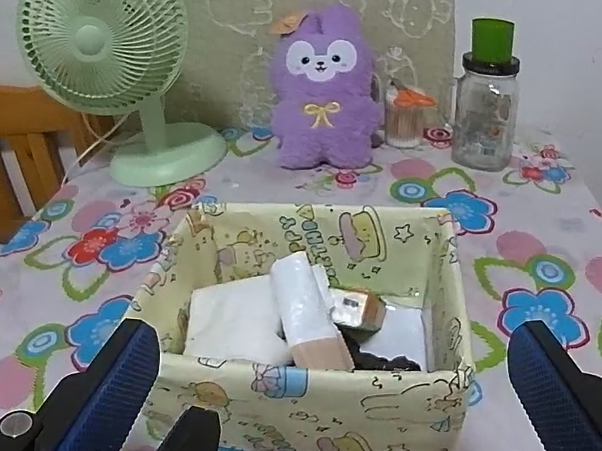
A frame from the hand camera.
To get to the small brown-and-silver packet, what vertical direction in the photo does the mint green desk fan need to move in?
down

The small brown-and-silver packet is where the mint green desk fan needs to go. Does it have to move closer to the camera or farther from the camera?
closer

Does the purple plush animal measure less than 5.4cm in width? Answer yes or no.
no

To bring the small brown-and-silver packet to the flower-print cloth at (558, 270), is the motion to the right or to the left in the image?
right

